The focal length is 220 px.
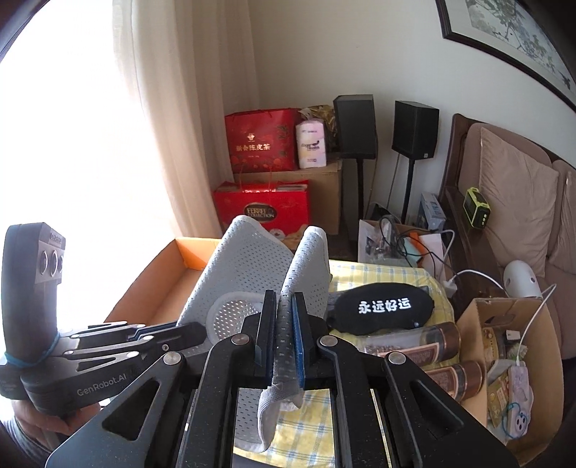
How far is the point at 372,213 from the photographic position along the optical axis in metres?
1.021

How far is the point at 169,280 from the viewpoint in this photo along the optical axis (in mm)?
467

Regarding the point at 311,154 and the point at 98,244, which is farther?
the point at 311,154

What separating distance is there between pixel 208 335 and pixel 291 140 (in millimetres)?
658

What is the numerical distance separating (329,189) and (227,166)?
364 mm

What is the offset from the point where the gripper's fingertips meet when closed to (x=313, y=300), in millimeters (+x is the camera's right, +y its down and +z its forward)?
(18, 2, 4)

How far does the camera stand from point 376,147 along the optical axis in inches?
27.47

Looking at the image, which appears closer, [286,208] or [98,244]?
[98,244]

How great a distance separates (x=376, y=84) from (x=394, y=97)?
98 millimetres

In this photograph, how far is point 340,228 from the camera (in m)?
0.868

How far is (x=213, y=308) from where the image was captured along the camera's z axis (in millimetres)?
145

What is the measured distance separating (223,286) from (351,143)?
72.3cm

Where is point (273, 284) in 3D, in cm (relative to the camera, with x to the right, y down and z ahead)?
(-0.6, 3.0, 14.7)

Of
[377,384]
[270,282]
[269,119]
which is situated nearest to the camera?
[377,384]

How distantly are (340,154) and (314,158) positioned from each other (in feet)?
0.357

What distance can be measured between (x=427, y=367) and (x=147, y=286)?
54.3 centimetres

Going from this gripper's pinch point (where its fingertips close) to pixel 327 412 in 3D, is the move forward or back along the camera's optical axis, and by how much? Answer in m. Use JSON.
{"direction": "forward", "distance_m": 0.108}

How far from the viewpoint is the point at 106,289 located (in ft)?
1.333

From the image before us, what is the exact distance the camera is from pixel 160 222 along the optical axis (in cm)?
47.1

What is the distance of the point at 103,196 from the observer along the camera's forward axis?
1.219 feet

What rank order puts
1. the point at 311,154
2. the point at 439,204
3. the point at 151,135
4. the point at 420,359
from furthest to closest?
the point at 439,204 → the point at 311,154 → the point at 151,135 → the point at 420,359

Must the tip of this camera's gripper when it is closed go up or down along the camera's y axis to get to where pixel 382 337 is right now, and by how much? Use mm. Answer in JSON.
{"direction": "down", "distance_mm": 105}

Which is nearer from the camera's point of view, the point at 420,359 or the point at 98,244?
the point at 420,359

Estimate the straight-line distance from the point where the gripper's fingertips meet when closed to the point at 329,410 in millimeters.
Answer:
243

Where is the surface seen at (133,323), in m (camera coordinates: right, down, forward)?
(-0.306, 0.173, 0.357)

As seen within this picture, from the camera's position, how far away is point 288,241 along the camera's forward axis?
0.779 meters

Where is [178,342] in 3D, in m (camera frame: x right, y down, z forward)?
(-0.071, 0.070, 0.127)
